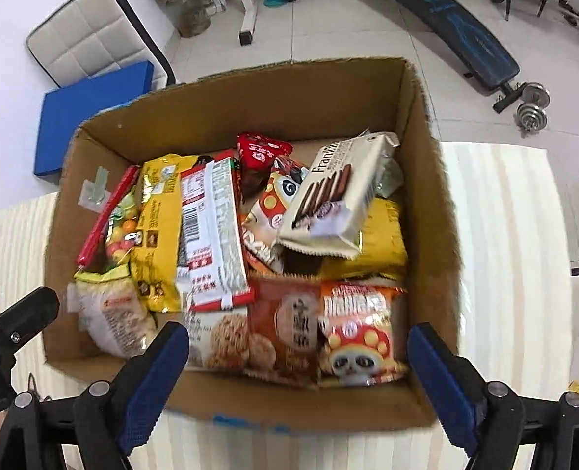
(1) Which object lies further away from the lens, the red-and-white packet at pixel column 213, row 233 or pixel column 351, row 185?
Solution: The red-and-white packet at pixel column 213, row 233
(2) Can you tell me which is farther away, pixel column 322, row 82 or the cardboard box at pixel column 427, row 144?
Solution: Pixel column 322, row 82
